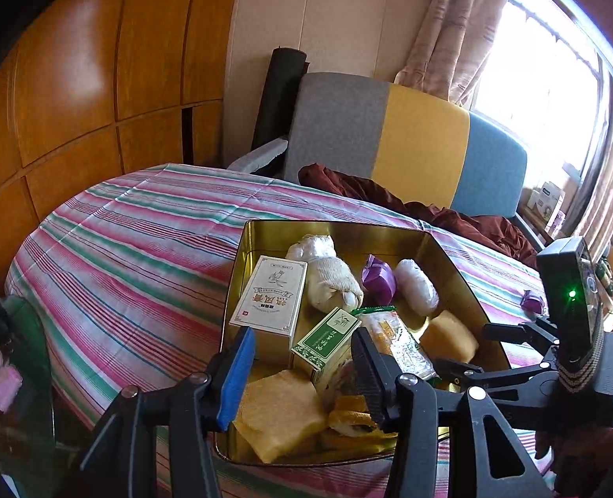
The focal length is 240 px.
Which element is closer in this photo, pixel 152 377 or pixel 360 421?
pixel 360 421

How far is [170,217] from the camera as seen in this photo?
1.288ft

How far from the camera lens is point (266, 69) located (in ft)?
3.398

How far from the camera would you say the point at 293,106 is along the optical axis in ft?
3.248

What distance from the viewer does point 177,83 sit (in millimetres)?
754

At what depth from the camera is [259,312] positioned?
0.623 feet

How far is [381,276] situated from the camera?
26.4 centimetres

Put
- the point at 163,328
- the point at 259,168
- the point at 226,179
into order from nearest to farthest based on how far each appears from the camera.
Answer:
1. the point at 163,328
2. the point at 226,179
3. the point at 259,168

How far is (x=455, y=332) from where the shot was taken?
0.208 meters

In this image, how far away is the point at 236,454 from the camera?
130 mm

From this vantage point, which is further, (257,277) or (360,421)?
(257,277)

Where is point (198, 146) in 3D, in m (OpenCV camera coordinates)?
(-0.535, -0.526, 1.048)

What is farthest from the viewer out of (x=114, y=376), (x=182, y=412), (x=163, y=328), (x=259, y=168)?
(x=259, y=168)

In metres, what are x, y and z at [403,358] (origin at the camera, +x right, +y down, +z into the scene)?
(0.090, 0.099, 0.193)

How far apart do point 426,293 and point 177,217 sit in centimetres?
41.6

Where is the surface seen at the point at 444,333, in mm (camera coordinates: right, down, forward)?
(141, 83, 205)

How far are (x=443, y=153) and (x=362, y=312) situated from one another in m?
0.912

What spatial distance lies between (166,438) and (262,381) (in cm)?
10.5

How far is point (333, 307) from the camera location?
0.784 feet

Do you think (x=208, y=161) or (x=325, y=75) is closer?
(x=325, y=75)

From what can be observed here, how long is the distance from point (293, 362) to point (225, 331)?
61 millimetres

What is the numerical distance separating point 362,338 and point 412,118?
1.014 m

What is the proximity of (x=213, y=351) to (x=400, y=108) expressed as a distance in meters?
1.033
